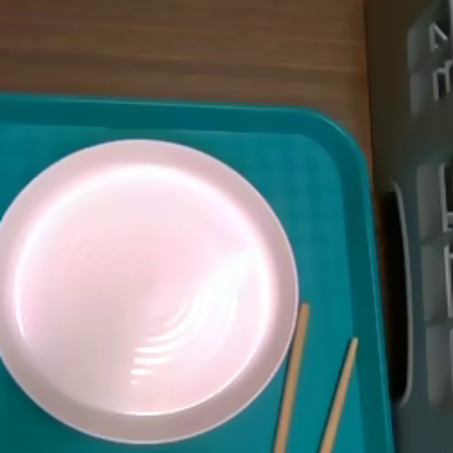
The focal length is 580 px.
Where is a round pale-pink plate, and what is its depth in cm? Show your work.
Pixel: (142, 294)
Edges: (142, 140), (142, 443)
Size in pixels = 443 − 140 = 303 px
Physical size ≈ 18.8 cm
Distance from the camera = focal length × physical size ÷ size in pixels = 580 × 18.8 ÷ 303 = 36.0 cm
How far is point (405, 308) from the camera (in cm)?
39.8
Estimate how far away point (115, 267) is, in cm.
36.6
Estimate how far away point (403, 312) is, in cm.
40.1
